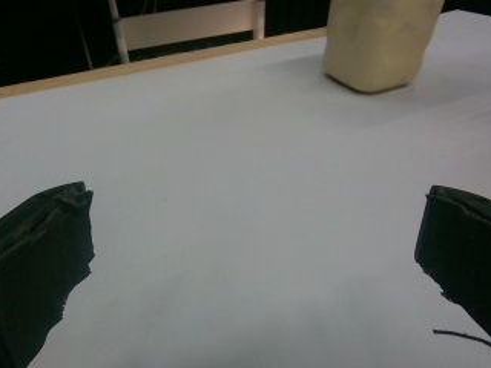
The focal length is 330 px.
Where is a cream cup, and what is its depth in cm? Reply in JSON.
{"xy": [382, 39], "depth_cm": 30.7}
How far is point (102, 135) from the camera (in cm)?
30.5
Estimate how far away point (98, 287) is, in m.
0.183
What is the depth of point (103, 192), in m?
0.245
